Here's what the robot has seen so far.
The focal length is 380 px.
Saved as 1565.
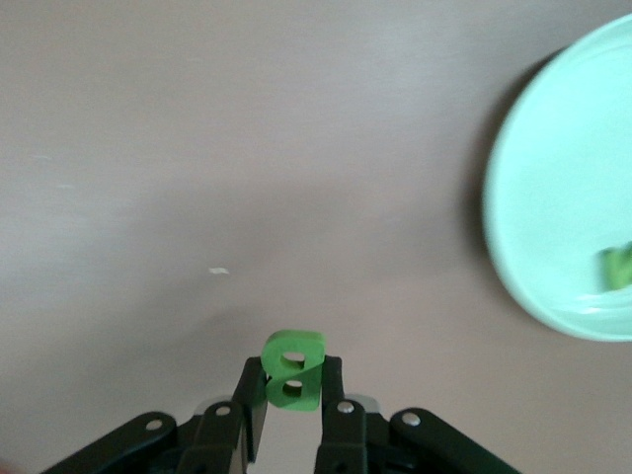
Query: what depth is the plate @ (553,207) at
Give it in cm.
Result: The plate @ (553,207) is at a depth of 24.9 centimetres.
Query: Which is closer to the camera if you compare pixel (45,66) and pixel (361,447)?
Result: In the depth comparison of pixel (45,66) and pixel (361,447), the closer one is pixel (361,447).
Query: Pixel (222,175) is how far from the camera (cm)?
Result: The image puts pixel (222,175) at a depth of 24.1 centimetres.
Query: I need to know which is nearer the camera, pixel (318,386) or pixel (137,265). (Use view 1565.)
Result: Of pixel (318,386) and pixel (137,265), the one in front from the camera's view is pixel (318,386).
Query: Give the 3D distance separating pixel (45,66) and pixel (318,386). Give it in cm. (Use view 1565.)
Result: Measured in 3D, the distance from pixel (45,66) to pixel (318,386) is 23.8 centimetres.
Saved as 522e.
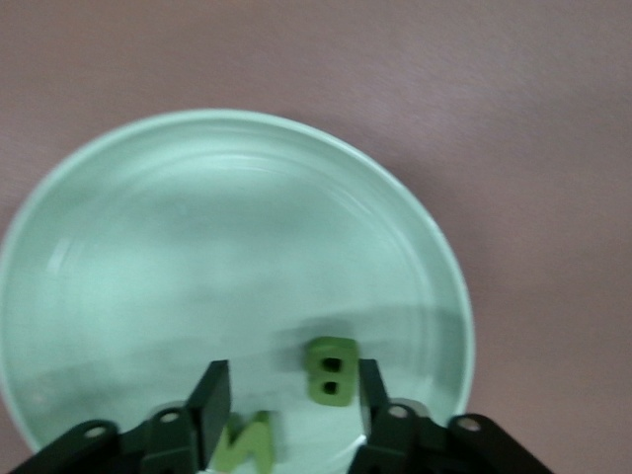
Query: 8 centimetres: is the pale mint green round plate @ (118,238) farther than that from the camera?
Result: Yep.
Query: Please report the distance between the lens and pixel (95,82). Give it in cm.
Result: The depth of pixel (95,82) is 15.9 centimetres.
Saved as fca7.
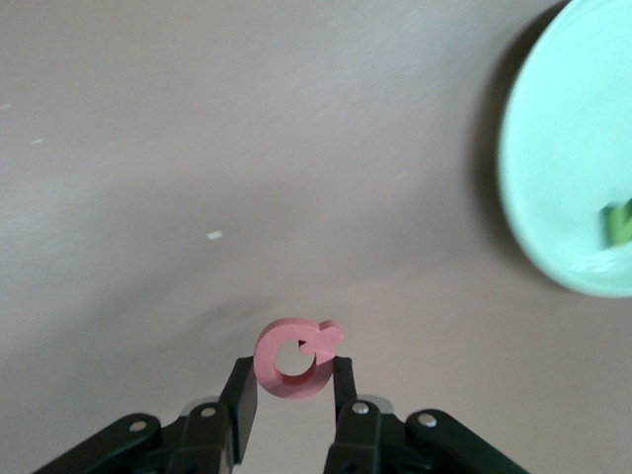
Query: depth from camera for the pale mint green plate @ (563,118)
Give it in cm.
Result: The pale mint green plate @ (563,118) appears at a camera distance of 23.7 centimetres.
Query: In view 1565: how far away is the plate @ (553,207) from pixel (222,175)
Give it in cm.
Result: Going straight from pixel (222,175) to the plate @ (553,207) covers 21.6 centimetres.
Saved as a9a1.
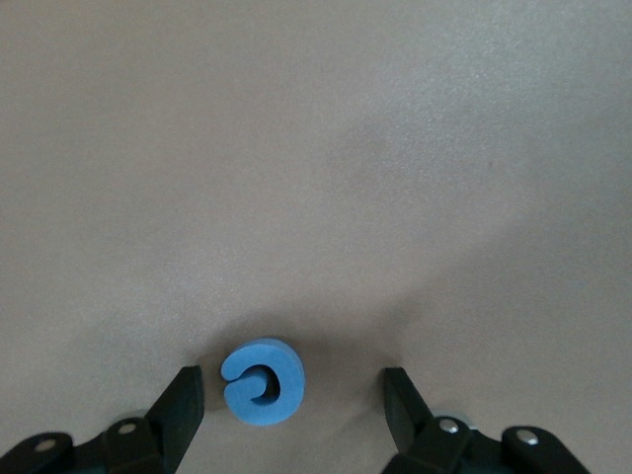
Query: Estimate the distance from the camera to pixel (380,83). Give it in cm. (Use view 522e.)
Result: The camera is separated from pixel (380,83) by 15.5 centimetres.
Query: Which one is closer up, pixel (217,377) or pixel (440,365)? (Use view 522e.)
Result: Between pixel (217,377) and pixel (440,365), the one closer to the camera is pixel (217,377).
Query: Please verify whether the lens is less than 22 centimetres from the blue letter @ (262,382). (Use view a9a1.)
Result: Yep.
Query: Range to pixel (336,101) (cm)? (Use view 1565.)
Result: The z-distance from the camera to pixel (336,101) is 23.4 centimetres.
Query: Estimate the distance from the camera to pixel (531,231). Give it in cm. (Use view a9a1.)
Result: Measured from the camera, pixel (531,231) is 14.6 centimetres away.
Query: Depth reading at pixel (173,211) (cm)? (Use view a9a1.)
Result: From the look of it, pixel (173,211) is 15.6 centimetres from the camera.
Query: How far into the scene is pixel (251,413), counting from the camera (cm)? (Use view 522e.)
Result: Pixel (251,413) appears at a camera distance of 18.6 centimetres.
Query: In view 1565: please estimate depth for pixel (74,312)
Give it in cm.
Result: The depth of pixel (74,312) is 25.8 centimetres.
